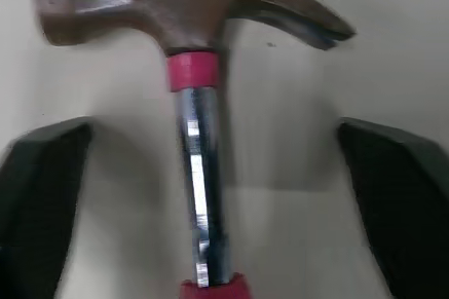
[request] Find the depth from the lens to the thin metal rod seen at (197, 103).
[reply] About 9.2 centimeters
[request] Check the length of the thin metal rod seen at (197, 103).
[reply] About 4.4 centimeters
